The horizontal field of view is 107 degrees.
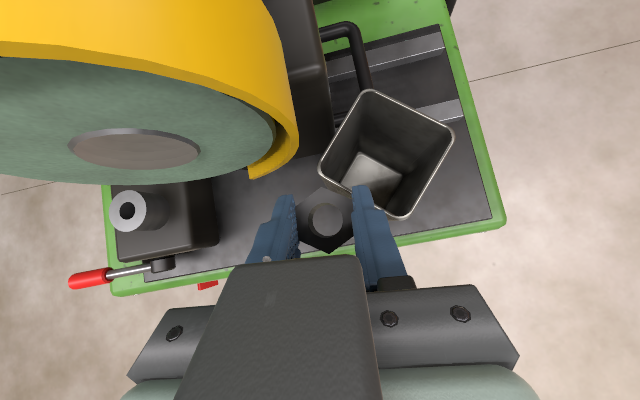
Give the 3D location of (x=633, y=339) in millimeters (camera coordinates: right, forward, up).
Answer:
(1396, 1067, -621)

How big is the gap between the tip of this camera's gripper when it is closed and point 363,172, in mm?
193

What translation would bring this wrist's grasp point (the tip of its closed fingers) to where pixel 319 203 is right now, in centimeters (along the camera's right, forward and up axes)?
(-0.4, -0.8, 0.3)

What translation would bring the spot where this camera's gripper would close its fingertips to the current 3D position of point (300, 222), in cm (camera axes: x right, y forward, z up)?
(-1.6, -0.8, -0.9)

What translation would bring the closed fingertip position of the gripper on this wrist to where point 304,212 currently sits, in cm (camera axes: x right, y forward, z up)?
(-1.3, -0.8, -0.3)

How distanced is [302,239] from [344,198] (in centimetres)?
3.7

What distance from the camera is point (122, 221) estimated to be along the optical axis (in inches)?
10.29

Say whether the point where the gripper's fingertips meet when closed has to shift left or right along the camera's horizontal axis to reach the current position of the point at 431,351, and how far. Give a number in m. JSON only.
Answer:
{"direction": "right", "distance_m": 0.022}

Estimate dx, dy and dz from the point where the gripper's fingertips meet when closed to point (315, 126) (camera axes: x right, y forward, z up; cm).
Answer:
(-0.8, 7.8, 7.8)

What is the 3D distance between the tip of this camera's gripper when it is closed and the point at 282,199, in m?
0.029

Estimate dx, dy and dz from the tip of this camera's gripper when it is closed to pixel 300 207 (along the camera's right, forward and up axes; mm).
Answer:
(-16, -7, 1)

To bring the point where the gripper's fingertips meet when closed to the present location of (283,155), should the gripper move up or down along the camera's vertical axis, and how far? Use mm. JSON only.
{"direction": "up", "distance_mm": 31}

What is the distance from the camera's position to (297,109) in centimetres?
19.6

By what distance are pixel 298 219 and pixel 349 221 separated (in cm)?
3.2

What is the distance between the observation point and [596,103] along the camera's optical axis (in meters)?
1.175

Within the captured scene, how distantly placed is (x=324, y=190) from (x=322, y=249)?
37 mm

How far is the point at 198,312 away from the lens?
7.4 cm

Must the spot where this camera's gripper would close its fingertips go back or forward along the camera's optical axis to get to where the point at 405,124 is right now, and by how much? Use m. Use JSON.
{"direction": "forward", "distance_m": 0.045}

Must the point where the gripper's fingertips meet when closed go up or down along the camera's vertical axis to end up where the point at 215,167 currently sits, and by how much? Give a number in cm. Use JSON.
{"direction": "up", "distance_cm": 2.5}

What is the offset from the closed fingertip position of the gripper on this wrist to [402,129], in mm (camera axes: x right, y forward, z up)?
(70, 56, 68)
